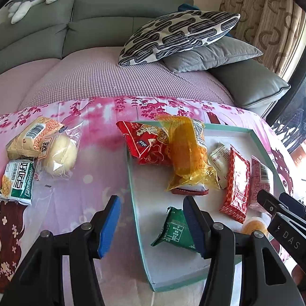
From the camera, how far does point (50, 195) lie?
0.508 ft

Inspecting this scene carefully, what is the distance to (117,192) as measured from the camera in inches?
7.04

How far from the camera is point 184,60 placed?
39.5 cm

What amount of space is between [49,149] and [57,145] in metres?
0.011

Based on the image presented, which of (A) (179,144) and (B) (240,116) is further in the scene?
(B) (240,116)

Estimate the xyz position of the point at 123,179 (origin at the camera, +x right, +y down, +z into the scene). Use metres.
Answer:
(-0.039, 0.036, 0.191)

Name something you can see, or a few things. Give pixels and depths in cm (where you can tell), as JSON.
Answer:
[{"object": "green-white pack", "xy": [18, 183]}, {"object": "green packet", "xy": [174, 231], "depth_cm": 13.6}, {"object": "lilac cover", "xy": [116, 78], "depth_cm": 34.9}, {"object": "patterned pillow", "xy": [180, 35]}, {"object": "yellow bag", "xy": [186, 153], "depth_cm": 15.0}, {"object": "cracker pack", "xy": [33, 136], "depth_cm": 15.0}]

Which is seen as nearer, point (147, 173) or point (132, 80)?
point (147, 173)

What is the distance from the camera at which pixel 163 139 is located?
0.182 metres

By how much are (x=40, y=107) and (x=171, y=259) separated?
38.7cm

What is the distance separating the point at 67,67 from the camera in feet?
1.281

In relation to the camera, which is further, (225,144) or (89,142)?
(225,144)

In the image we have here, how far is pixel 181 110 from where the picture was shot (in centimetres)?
30.3

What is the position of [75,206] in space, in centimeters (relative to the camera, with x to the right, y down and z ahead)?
(-9.8, 6.7, 15.5)

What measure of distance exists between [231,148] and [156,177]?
137 mm

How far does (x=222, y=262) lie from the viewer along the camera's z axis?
0.148 feet

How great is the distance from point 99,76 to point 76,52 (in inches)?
17.87

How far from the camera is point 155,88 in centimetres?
34.9
